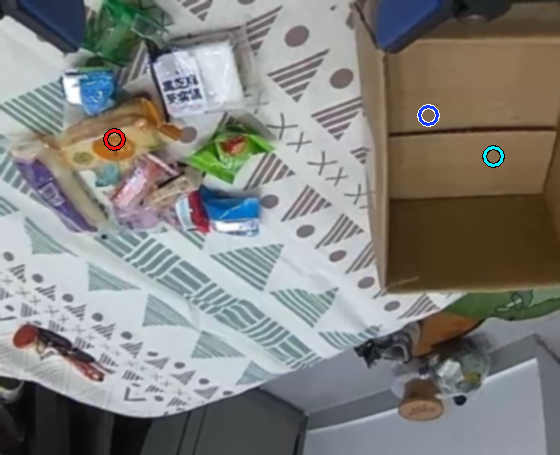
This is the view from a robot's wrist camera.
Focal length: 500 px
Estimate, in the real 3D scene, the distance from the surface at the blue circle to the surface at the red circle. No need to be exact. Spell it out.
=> Twenty-three centimetres.
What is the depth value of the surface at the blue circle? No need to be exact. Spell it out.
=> Thirty-five centimetres.
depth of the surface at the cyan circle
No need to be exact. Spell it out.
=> Thirty-seven centimetres.
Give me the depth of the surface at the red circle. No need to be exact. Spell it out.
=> Thirty-four centimetres.
